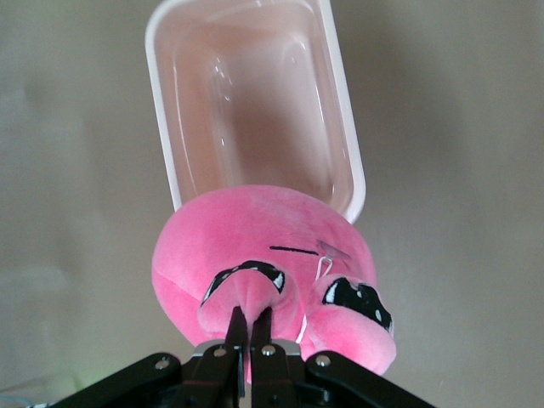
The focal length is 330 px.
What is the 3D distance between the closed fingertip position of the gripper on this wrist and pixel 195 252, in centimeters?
8.0

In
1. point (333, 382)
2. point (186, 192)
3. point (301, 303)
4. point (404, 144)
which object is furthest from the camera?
point (404, 144)

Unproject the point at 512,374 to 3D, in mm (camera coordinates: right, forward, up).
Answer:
(355, 486, -252)

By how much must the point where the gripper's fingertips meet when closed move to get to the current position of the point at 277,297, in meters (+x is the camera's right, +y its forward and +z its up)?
(0.013, 0.009, 0.011)

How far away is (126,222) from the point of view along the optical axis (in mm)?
591

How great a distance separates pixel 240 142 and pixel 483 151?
37.1 centimetres

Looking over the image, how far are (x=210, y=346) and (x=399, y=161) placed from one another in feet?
1.495

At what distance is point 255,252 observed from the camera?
0.213 metres

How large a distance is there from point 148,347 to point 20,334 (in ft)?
0.895

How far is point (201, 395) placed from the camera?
0.087 metres

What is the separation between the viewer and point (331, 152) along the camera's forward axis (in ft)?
1.669

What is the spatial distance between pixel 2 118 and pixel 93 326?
440 mm

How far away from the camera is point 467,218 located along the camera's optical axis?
491 millimetres

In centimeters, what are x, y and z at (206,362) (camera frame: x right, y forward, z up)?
(-2.3, 11.1, -5.3)

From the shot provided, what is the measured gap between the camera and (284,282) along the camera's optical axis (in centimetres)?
18.1

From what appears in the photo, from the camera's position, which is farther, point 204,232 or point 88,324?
point 88,324

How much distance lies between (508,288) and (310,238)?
426mm

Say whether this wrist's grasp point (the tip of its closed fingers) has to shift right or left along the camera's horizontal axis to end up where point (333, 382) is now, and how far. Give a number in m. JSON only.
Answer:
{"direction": "right", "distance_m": 0.029}

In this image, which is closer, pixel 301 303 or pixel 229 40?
pixel 301 303

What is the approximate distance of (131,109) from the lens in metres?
0.583

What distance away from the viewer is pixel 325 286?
0.195 meters

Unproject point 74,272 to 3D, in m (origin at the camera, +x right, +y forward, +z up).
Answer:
(-0.375, 0.613, -0.126)

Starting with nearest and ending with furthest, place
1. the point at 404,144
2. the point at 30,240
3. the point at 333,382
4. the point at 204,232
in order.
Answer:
the point at 333,382
the point at 204,232
the point at 404,144
the point at 30,240

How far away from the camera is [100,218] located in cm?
60.0

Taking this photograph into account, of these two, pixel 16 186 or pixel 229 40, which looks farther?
pixel 16 186

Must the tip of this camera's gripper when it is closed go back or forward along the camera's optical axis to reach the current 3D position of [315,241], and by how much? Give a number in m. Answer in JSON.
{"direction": "forward", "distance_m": 0.060}

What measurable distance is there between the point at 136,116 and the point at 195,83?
136 mm
